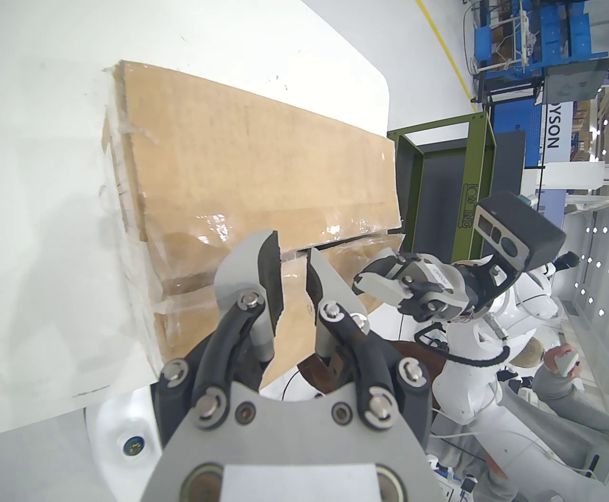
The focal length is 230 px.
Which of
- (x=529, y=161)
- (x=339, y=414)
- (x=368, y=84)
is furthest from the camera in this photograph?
(x=529, y=161)

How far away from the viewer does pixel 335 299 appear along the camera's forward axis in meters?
0.10

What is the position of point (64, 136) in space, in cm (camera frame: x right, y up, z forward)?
(-22.3, 11.3, 20.1)

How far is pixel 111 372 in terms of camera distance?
257mm

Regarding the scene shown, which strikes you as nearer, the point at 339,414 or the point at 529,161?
the point at 339,414

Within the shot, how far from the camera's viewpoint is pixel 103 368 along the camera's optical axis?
0.823ft

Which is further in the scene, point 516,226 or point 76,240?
point 76,240

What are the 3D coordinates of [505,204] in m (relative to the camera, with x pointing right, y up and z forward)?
(0.179, 0.041, 0.184)

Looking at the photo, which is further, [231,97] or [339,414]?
[231,97]

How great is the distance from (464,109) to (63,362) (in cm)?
468.8

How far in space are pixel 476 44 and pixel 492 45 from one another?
12.31 inches

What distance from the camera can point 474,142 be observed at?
2.479 feet

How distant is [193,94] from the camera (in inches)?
5.12

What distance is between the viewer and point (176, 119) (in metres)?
0.12

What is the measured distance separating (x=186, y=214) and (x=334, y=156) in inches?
6.08

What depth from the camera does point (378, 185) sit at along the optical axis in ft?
0.93

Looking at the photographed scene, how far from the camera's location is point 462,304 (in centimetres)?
22.3

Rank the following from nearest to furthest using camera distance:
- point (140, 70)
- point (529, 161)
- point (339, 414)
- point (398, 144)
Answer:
point (339, 414)
point (140, 70)
point (398, 144)
point (529, 161)

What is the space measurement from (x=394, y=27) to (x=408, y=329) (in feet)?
9.87

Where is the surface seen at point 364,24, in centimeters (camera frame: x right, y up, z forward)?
(45.8, 152.5, 141.0)

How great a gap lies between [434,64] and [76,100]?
3.24m

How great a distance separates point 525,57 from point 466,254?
4.42 metres

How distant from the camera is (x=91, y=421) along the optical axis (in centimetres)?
49.4
